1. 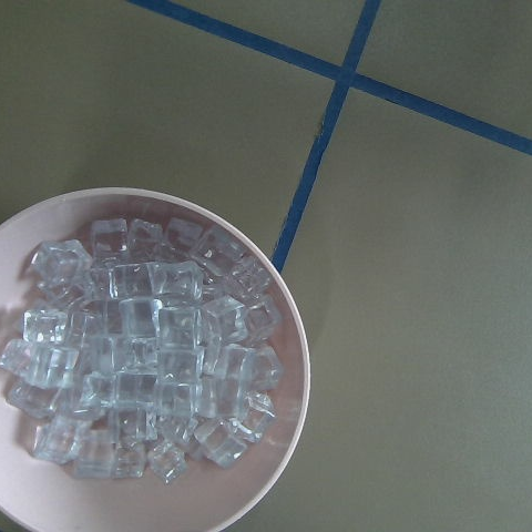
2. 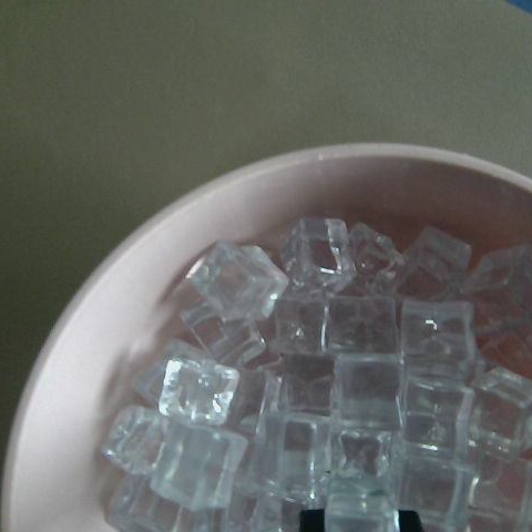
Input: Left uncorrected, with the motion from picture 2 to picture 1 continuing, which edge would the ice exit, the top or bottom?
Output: Bottom
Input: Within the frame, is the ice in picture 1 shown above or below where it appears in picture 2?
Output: Below
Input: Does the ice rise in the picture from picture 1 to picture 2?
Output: Yes
